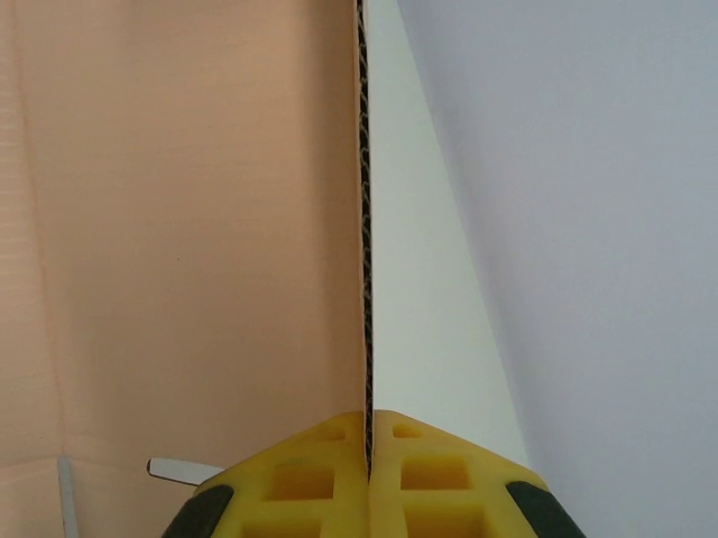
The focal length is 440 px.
<question>please estimate depth for the spot at (435, 252)</question>
<answer>42.4 centimetres</answer>
<question>Range to the spot at (424, 27)?</question>
<answer>50.3 centimetres</answer>
<question>Assess if the spot at (451, 99) is at a larger distance from the camera than the spot at (626, 38). Answer yes or no.</question>
<answer>yes</answer>
<question>I'm trying to tell which is farther from the camera, the spot at (552, 237) or the spot at (362, 495).</question>
<answer>the spot at (552, 237)</answer>
<question>How distant is the spot at (424, 27) from the spot at (362, 495)?</question>
<answer>54.5 centimetres</answer>
